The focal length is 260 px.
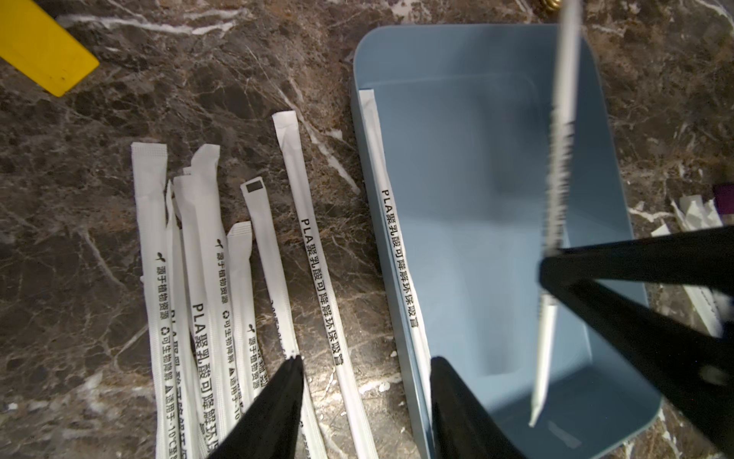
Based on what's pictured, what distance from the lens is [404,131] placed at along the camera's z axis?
0.614 ft

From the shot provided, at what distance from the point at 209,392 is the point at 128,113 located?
0.512 feet

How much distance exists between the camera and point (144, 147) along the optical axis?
0.14 meters

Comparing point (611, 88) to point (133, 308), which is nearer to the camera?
point (133, 308)

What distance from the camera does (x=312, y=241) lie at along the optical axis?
6.50 inches

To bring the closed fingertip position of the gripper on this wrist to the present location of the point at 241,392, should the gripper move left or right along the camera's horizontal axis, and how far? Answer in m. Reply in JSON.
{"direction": "left", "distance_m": 0.067}

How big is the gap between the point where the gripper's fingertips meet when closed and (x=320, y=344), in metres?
0.08

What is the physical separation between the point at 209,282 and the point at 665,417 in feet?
1.31

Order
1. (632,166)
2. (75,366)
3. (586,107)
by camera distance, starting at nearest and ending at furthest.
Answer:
1. (75,366)
2. (586,107)
3. (632,166)

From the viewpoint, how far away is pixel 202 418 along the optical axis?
136mm

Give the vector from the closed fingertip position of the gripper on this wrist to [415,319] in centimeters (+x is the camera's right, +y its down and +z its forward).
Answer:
(3.7, 1.1, 7.9)

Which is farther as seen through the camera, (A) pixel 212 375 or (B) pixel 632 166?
(B) pixel 632 166

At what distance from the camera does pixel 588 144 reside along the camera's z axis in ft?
0.61

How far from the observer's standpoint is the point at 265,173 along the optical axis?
6.56 inches

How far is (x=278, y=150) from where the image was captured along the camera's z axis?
170 millimetres

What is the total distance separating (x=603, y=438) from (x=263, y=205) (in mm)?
257

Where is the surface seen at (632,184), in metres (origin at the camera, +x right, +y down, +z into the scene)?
(0.263, -0.035, 0.248)

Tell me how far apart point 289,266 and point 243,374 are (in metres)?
0.06

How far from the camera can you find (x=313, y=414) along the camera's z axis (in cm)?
16.2

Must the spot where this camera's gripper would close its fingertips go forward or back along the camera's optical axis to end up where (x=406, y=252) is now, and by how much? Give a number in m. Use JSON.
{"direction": "forward", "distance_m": 0.082}

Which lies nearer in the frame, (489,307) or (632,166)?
(489,307)

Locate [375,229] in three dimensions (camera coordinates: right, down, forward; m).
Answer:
(0.010, 0.004, 0.176)

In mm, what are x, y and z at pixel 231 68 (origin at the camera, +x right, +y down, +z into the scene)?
(-83, -93, 166)

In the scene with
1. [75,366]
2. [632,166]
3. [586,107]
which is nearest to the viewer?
[75,366]

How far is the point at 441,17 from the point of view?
207mm

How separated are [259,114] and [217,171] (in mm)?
44

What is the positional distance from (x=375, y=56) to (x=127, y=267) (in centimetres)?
19.2
